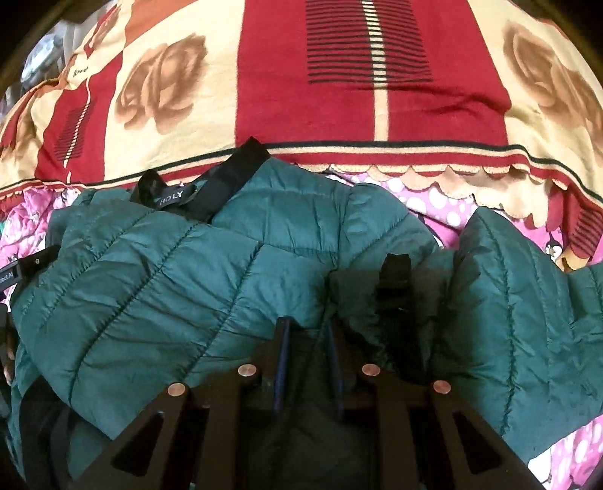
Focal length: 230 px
range to the surface at (303, 219): 0.160m
the surface at (489, 341) depth estimate: 0.074m
straight-line distance the surface at (303, 219) to the surface at (339, 347): 0.098m
more distant: the surface at (416, 395) or the surface at (382, 320): the surface at (382, 320)
the surface at (214, 124) vs the surface at (339, 347) farther: the surface at (214, 124)
